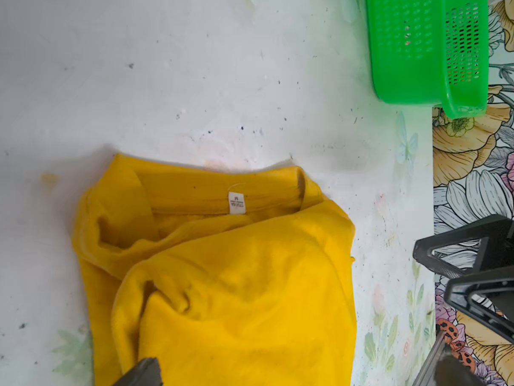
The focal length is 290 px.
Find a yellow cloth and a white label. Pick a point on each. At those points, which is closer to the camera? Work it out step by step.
Yellow cloth: pixel (217, 292), depth ≈ 13.6 cm
White label: pixel (234, 197), depth ≈ 20.5 cm
Depths: 13.6 < 20.5
Closer to the camera: yellow cloth
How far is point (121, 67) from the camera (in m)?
0.15
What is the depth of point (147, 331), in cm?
12.7
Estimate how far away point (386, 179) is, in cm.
43.1
